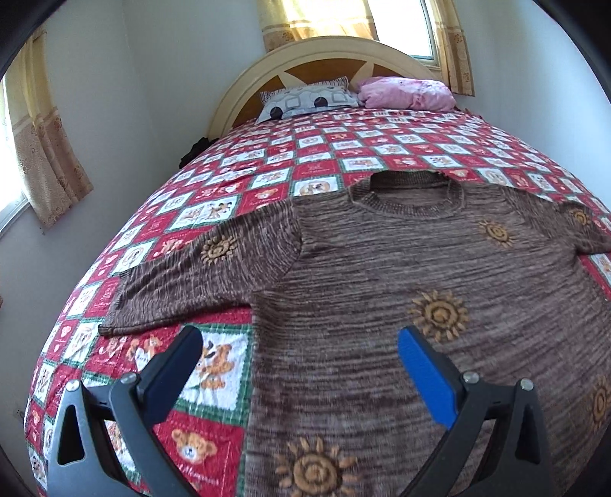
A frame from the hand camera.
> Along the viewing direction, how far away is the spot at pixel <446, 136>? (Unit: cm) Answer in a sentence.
The distance between the camera and the spot at pixel <446, 136> comes out to 52.5 cm.
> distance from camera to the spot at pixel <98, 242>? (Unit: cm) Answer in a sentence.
From the viewpoint of this photo, the spot at pixel <98, 242> is 97.2 cm away.
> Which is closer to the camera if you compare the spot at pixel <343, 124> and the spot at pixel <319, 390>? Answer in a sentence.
Out of the spot at pixel <343, 124> and the spot at pixel <319, 390>, closest to the camera is the spot at pixel <319, 390>.
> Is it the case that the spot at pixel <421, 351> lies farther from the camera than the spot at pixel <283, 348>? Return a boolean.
false
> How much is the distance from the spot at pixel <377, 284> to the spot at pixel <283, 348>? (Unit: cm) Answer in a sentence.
distance from the spot at pixel <377, 284> to the spot at pixel <283, 348> is roughly 10.1 cm
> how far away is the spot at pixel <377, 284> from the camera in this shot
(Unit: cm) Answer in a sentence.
The estimated depth of the spot at pixel <377, 284> from the camera is 20.4 cm.
